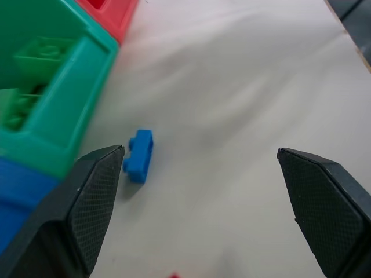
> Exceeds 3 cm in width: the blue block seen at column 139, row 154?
no
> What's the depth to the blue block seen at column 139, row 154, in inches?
From the viewpoint of this photo, the blue block seen at column 139, row 154 is 5.7 in away.
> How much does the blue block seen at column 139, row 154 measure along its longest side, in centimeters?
The overall length of the blue block seen at column 139, row 154 works out to 3.7 cm.
